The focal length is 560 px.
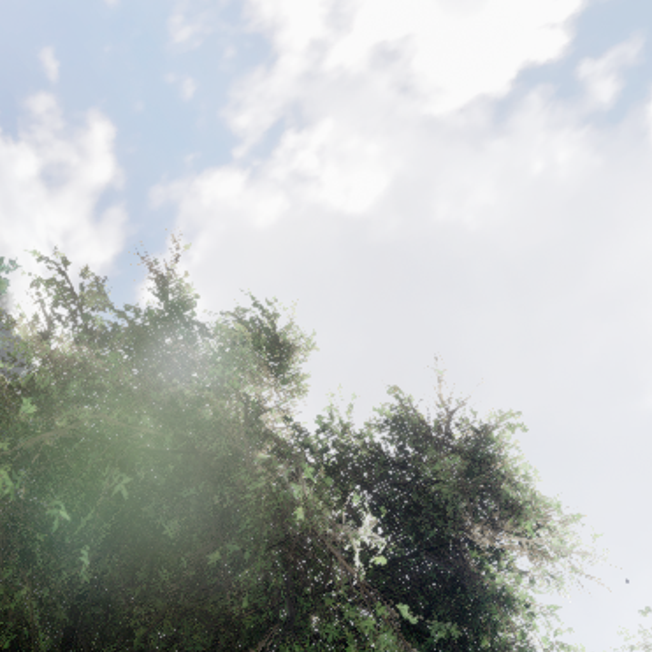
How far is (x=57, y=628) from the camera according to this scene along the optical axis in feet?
11.1

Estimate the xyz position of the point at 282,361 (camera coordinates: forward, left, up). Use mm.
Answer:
(7359, 650, -437)

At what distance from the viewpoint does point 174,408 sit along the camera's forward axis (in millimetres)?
2605

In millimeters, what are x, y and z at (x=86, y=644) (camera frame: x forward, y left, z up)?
(3924, 1724, -2237)

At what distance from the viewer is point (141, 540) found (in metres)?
3.37

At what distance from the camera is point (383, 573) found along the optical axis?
16.1 ft

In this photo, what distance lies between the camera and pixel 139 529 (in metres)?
3.51

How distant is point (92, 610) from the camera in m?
4.12

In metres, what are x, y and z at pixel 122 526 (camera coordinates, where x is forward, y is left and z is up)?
(3.48, 1.32, -1.26)

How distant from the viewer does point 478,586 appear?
14.9 ft

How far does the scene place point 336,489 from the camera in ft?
20.1

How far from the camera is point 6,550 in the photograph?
338 centimetres
